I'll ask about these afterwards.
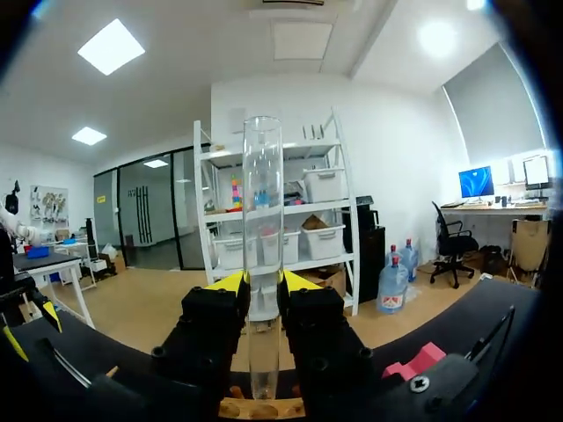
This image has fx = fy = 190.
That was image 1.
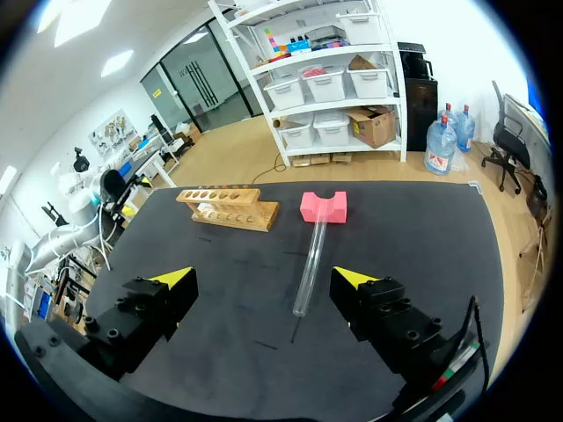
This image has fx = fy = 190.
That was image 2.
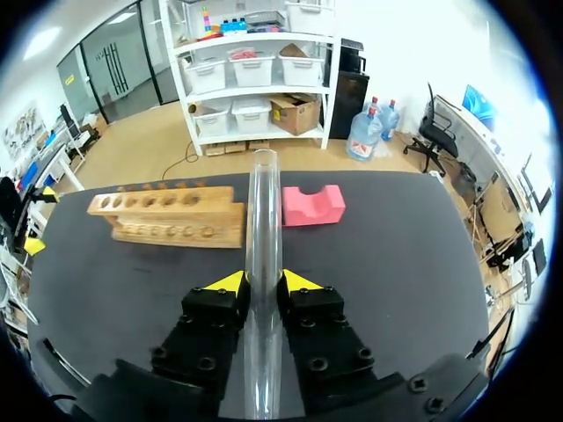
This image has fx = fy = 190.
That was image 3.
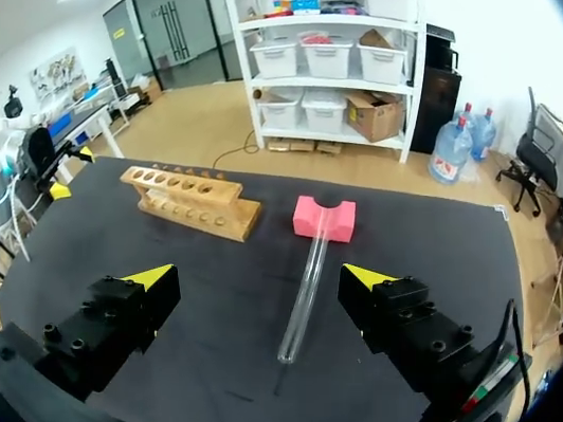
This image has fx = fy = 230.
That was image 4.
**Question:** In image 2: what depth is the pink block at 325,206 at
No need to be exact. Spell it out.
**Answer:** Thirty-two centimetres.

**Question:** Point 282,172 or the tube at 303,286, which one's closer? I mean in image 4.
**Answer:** The tube at 303,286.

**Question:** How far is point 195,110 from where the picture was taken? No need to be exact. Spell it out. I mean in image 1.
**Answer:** Two hundred fifty centimetres.

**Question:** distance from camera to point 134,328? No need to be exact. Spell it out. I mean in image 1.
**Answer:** One hundred thirteen centimetres.

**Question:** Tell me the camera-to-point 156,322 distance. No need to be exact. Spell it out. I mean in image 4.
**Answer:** Seven centimetres.

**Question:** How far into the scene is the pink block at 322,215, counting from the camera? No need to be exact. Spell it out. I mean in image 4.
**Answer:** Thirty-one centimetres.

